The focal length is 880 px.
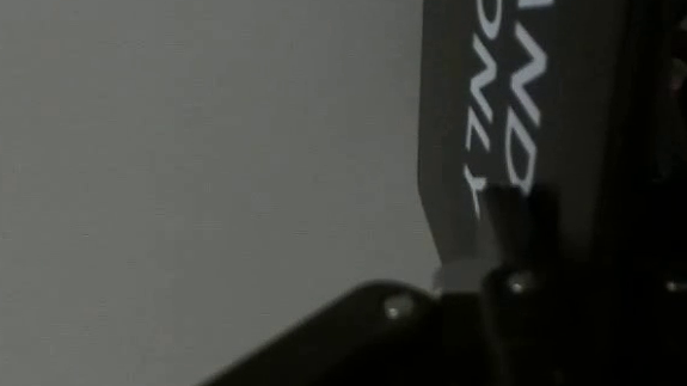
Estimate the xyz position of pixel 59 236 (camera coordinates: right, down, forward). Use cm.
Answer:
(-9.8, 1.5, 30.9)

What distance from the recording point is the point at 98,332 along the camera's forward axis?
1.078 ft

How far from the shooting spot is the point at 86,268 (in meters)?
0.32

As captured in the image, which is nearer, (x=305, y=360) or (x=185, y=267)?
(x=305, y=360)

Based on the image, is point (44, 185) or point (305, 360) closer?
point (305, 360)

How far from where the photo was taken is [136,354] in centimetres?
33.5

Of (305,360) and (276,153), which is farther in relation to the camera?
(276,153)

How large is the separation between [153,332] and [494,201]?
0.669 feet

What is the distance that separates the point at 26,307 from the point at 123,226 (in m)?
0.05

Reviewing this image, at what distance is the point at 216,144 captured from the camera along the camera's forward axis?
30.2 cm

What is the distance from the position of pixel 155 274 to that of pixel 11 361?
6.3 centimetres

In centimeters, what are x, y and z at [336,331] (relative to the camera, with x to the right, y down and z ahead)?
(-0.1, 1.8, 11.6)

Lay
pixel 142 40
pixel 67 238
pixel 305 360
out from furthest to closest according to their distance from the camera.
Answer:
pixel 67 238 → pixel 142 40 → pixel 305 360

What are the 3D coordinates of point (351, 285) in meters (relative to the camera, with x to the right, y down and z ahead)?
(0.003, 0.035, 0.335)

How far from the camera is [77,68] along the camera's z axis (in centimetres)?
28.4

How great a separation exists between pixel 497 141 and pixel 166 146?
0.15 m

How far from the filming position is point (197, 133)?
299 millimetres

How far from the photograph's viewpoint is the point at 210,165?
0.30 m

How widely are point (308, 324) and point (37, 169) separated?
0.672ft

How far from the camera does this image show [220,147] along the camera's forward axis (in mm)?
303

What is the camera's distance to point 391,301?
122 millimetres

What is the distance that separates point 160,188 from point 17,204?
0.157 ft

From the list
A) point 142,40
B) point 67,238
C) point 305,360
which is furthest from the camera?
point 67,238
